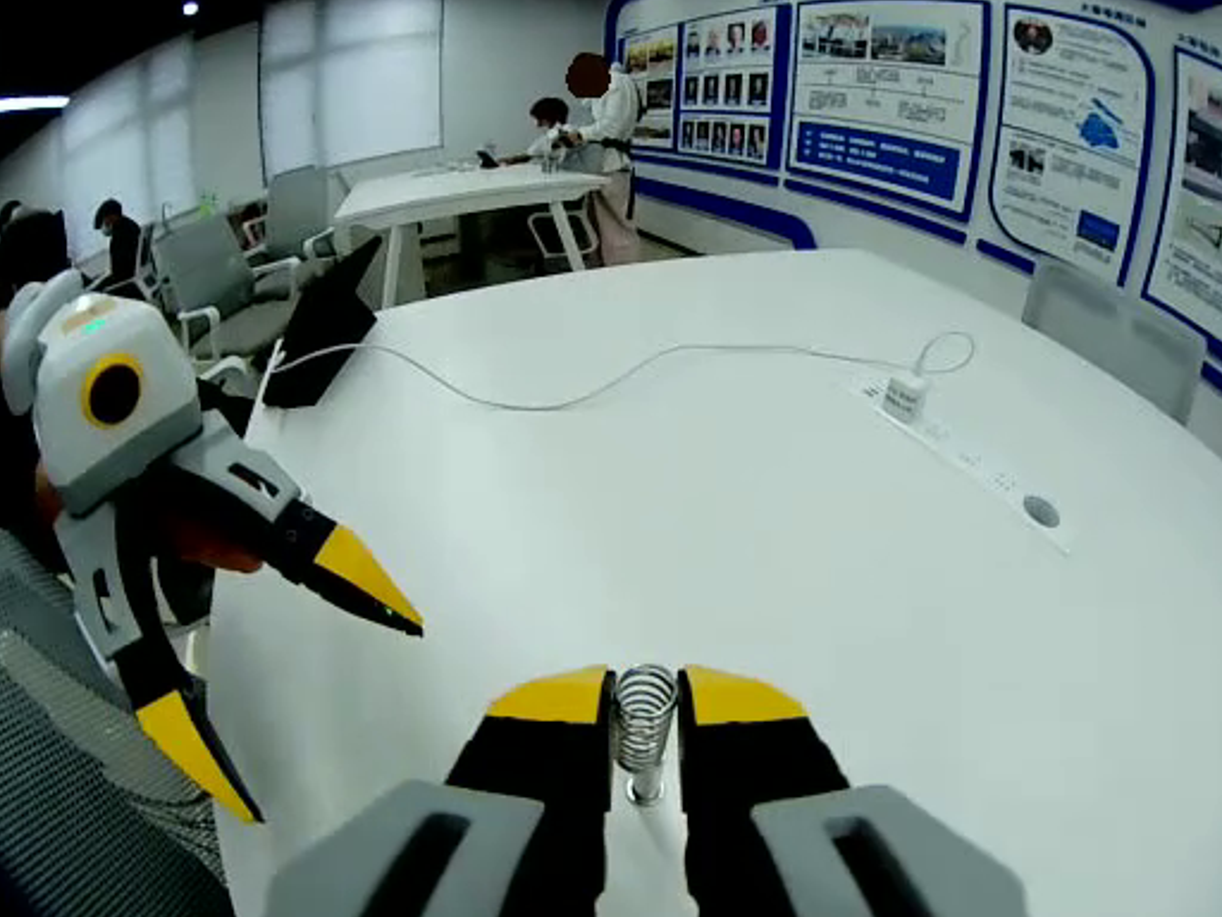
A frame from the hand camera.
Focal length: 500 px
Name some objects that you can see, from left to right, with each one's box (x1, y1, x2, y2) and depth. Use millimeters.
white table: [334, 165, 604, 308], 1675 mm
blue white wall poster: [623, 26, 678, 148], 3229 mm
blue white wall poster: [680, 7, 776, 165], 2596 mm
white power strip: [857, 377, 1074, 554], 330 mm
white power adapter: [883, 368, 928, 425], 418 mm

